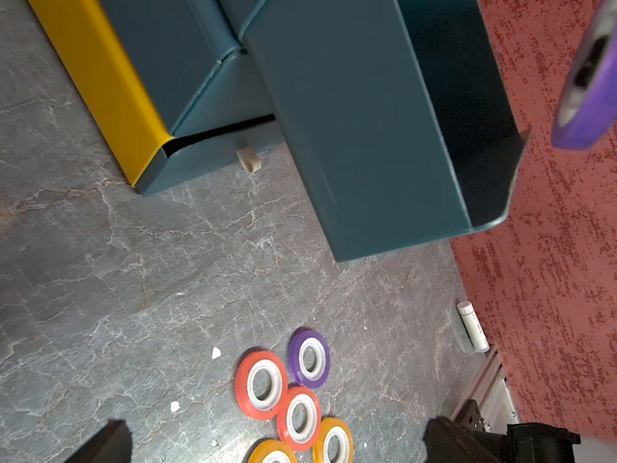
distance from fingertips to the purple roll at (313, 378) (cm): 23.3
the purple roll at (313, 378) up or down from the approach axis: down
